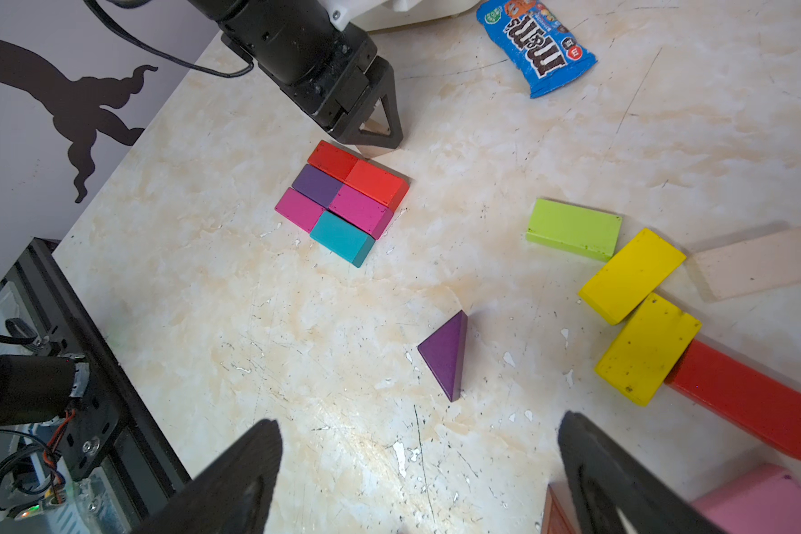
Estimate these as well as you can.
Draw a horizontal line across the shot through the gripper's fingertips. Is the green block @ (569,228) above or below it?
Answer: In the shot, the green block @ (569,228) is above the gripper's fingertips.
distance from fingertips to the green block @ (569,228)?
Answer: Measured from the fingertips, the green block @ (569,228) is 18.7 cm away.
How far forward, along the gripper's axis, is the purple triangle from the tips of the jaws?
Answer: Projected onto the approach axis, the distance from the fingertips to the purple triangle comes to 10.2 cm.
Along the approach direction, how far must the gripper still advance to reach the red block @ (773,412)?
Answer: For the fingertips to be even with the red block @ (773,412), the arm must advance 5.1 cm.
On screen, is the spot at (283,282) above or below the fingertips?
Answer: The spot at (283,282) appears above the fingertips in the photo.
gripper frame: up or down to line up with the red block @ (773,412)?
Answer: In gripper coordinates, the vertical direction toward the red block @ (773,412) is down.
